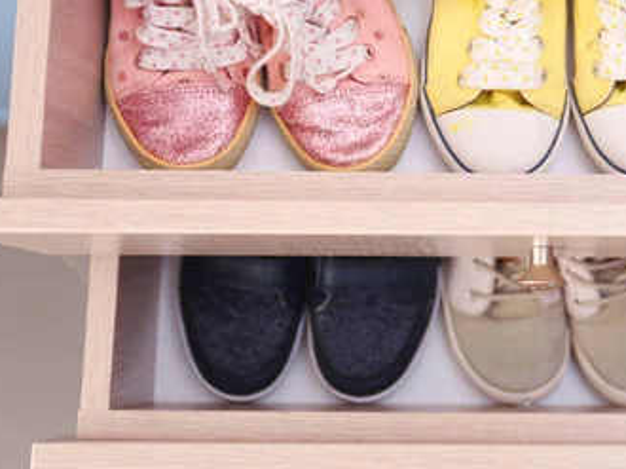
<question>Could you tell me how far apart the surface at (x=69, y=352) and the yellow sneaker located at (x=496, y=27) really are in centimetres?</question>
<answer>Around 56.0 centimetres.</answer>
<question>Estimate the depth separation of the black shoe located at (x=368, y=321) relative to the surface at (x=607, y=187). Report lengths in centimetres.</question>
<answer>Around 14.1 centimetres.</answer>
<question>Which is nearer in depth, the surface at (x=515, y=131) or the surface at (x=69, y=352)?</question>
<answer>The surface at (x=515, y=131).</answer>
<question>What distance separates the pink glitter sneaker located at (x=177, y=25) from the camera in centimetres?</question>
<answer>Around 97.8 centimetres.</answer>
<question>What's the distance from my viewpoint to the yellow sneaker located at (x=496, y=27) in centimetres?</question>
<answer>Around 98.0 centimetres.</answer>
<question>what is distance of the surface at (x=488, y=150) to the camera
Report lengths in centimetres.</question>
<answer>Around 97.5 centimetres.</answer>
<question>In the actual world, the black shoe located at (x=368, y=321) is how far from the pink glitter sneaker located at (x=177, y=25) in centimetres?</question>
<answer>Around 22.4 centimetres.</answer>
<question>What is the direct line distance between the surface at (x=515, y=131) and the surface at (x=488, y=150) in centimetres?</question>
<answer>Around 1.9 centimetres.</answer>
